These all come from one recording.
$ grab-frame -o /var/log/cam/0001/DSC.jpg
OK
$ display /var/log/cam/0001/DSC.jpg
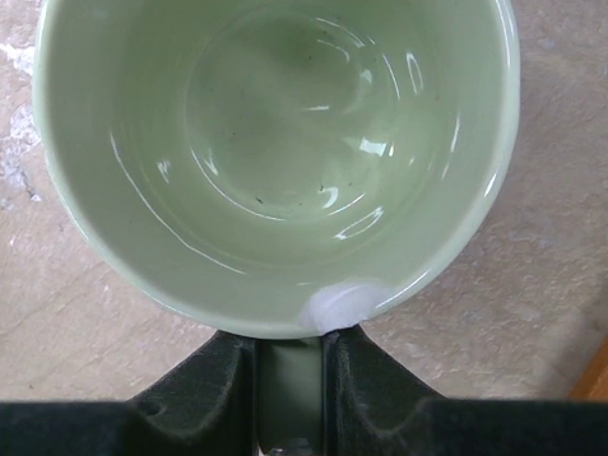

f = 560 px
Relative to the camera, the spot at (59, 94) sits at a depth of ten centimetres.
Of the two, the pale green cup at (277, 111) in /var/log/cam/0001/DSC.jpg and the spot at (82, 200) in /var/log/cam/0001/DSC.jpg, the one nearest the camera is the spot at (82, 200) in /var/log/cam/0001/DSC.jpg.
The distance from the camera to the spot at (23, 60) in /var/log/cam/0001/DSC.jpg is nineteen centimetres.
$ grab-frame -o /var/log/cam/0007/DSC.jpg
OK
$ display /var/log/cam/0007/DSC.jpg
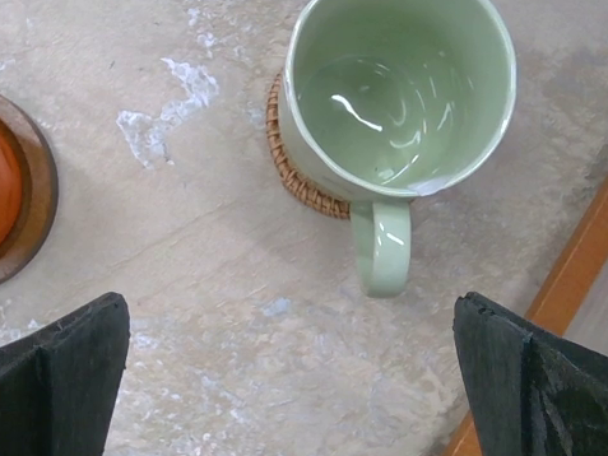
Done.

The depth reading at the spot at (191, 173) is twenty-nine centimetres.
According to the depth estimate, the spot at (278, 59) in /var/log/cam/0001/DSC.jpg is seventeen centimetres from the camera.
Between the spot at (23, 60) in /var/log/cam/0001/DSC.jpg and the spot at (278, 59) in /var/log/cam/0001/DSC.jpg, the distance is nine centimetres.
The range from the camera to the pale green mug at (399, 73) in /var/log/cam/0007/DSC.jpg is twenty-eight centimetres.
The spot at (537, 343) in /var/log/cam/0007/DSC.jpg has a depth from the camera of ten centimetres.
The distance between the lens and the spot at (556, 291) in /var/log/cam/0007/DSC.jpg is twenty-nine centimetres.
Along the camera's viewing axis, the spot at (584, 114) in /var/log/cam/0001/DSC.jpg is nineteen centimetres out.
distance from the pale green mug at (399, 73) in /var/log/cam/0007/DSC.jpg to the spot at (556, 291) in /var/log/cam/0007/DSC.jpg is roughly fourteen centimetres
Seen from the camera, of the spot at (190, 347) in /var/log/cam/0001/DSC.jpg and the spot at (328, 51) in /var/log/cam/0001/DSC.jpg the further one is the spot at (190, 347) in /var/log/cam/0001/DSC.jpg.
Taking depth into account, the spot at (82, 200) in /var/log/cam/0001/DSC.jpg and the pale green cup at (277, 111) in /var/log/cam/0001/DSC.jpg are nine centimetres apart.
